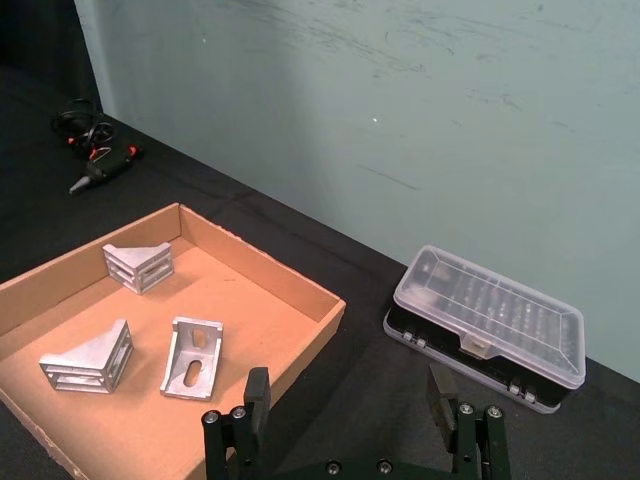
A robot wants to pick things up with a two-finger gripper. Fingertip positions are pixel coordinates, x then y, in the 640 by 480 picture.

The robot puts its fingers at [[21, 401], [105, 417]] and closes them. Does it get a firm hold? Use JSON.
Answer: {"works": false, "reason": "slips"}

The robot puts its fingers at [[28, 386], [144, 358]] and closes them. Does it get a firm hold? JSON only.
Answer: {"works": true}

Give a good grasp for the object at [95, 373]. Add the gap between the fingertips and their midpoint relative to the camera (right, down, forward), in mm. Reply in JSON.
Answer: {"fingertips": [[26, 385], [148, 341]], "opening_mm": 78, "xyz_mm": [-162, 87, 280]}

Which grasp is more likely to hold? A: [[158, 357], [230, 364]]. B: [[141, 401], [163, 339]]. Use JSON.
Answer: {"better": "A", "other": "slips"}

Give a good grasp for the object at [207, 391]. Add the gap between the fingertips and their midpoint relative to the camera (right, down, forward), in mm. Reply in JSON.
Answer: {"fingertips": [[156, 357], [232, 364]], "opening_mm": 56, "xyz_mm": [-93, 90, 295]}

